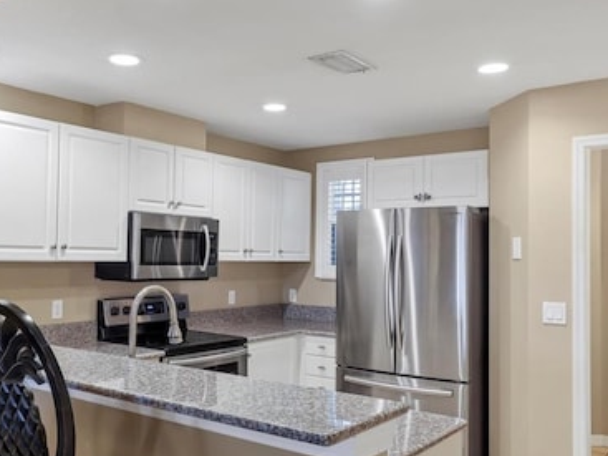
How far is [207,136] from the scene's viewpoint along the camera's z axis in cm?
481

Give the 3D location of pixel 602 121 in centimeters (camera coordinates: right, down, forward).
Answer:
(156, -55, 339)

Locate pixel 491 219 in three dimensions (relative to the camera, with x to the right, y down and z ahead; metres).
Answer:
(1.17, -0.04, 3.95)

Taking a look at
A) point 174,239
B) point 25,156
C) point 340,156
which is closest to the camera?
point 25,156

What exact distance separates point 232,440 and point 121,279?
94.5 inches

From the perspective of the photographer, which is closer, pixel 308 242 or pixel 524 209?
pixel 524 209

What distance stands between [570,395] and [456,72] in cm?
182

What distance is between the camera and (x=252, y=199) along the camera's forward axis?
4.75 meters

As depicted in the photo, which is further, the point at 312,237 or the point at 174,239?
the point at 312,237

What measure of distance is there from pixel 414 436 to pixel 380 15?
5.30 ft

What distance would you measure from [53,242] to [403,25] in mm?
2103

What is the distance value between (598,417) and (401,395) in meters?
2.04

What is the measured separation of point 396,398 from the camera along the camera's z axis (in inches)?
154

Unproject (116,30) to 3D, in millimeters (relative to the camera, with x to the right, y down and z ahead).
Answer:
(-807, -843, 2625)

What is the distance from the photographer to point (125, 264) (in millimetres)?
3702

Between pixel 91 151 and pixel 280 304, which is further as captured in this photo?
pixel 280 304

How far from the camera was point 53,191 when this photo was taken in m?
3.27

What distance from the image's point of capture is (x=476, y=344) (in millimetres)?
3790

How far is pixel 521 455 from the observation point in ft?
11.5

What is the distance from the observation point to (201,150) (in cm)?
436

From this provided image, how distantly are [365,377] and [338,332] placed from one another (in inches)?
14.1

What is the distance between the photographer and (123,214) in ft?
12.0

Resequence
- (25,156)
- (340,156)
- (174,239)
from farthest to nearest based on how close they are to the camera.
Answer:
(340,156)
(174,239)
(25,156)
